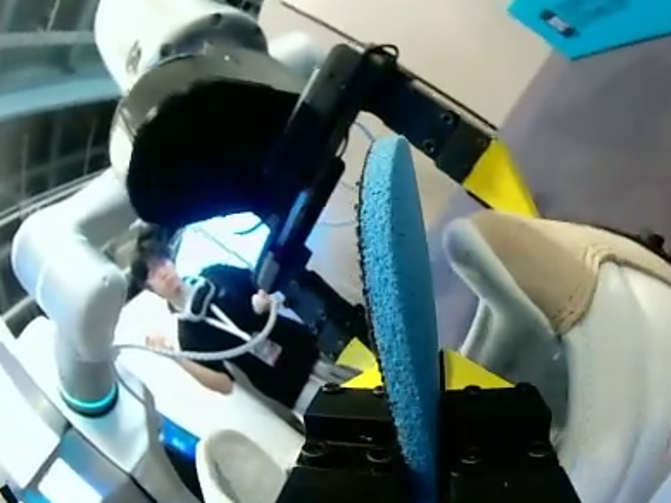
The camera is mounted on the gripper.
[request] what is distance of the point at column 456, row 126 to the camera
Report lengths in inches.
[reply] approximately 4.6 inches
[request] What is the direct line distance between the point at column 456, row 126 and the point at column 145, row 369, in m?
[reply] approximately 3.021 metres
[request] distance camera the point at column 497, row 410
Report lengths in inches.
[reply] approximately 2.8 inches
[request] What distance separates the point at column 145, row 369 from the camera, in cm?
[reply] approximately 249.5 centimetres
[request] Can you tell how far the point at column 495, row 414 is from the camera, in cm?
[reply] approximately 7.1 centimetres
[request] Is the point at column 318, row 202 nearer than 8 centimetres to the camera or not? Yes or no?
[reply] no
